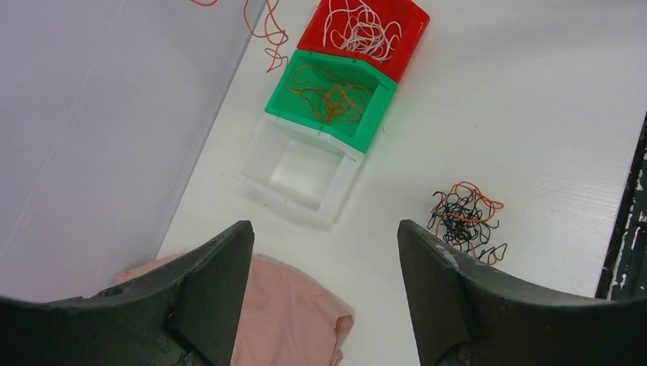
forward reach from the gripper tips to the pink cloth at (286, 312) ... 8.7 centimetres
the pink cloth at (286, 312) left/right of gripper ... left
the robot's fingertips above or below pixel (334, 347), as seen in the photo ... above
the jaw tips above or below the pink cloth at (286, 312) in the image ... above
